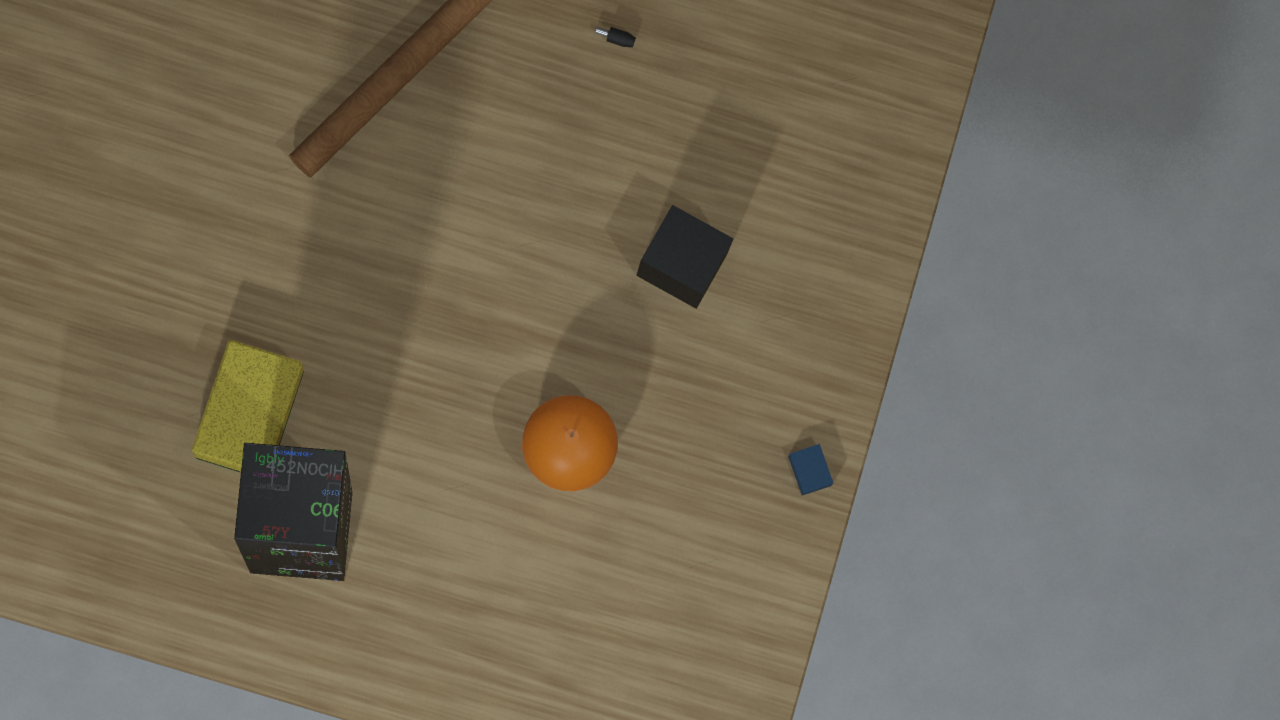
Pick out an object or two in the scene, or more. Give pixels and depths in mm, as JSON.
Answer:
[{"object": "block", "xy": [810, 469], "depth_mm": 2466}]

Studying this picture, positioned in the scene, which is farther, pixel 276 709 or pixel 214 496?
pixel 276 709

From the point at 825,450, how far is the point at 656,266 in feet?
0.646

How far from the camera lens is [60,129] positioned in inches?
98.18

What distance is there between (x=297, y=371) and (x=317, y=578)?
0.158 metres

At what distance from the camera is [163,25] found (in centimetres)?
251.5

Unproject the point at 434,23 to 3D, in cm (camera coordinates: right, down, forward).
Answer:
(-16.1, -26.3, 250.3)

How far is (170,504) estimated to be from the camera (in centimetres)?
244.4

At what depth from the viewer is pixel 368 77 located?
2.503 m

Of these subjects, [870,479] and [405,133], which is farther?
[870,479]

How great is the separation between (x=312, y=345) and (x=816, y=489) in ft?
1.329

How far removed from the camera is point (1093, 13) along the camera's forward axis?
3308 mm

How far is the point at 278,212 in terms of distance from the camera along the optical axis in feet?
8.177

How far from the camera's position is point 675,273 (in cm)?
244.6

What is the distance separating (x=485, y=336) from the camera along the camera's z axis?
2484 millimetres

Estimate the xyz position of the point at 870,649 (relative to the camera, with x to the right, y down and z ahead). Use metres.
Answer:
(0.228, 0.287, 3.169)

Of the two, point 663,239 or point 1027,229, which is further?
point 1027,229

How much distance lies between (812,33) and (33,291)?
645 millimetres
